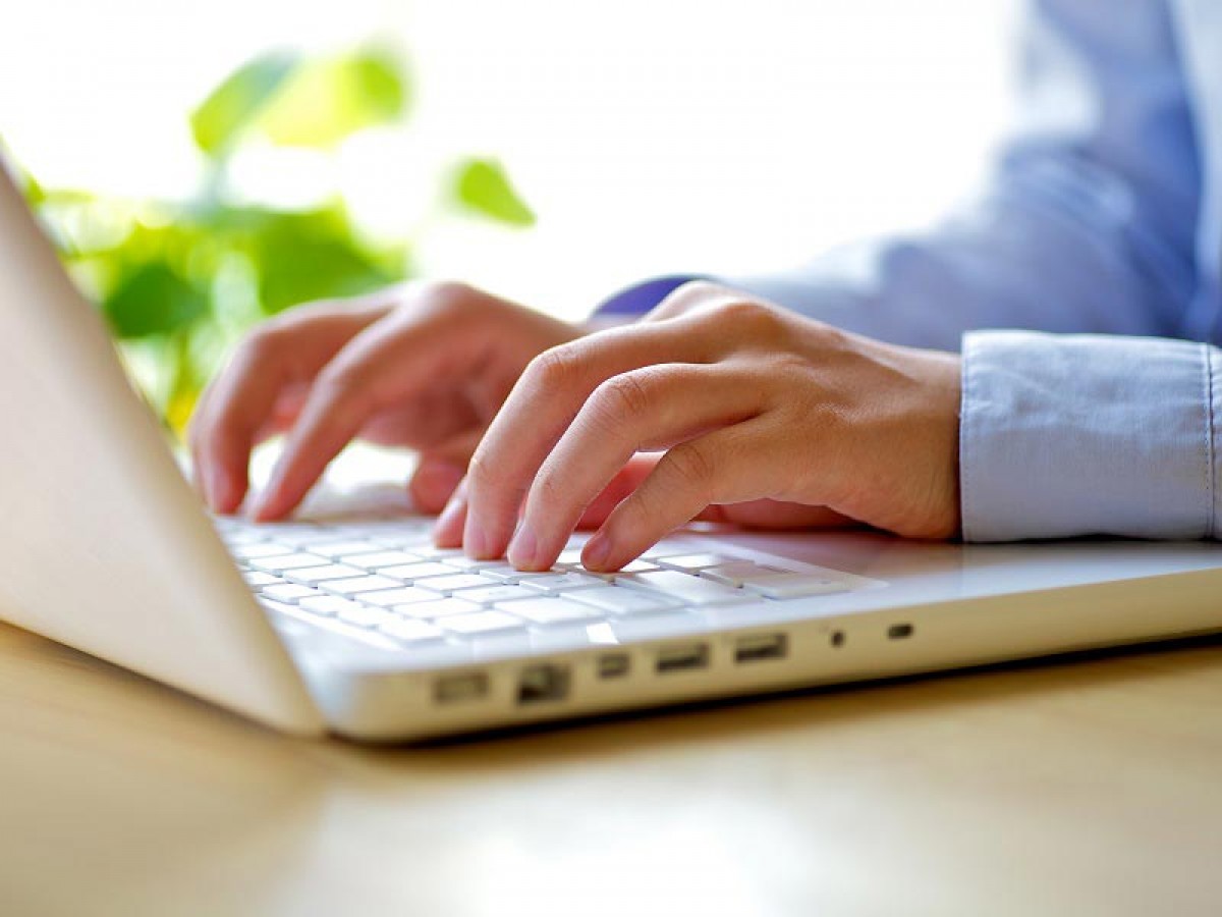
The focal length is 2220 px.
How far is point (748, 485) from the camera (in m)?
0.532
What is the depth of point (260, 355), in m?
0.710
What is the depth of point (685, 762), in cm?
44.3
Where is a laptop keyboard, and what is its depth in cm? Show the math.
Pixel: (489, 591)
Endpoints: (244, 576), (855, 586)
Size in pixels = √((855 − 244)² + (586 − 576)²) = 611 px
Physical size ≈ 14.0 cm
Distance = focal length × physical size ÷ size in pixels = 2220 × 14.0 ÷ 611 = 50.9 cm
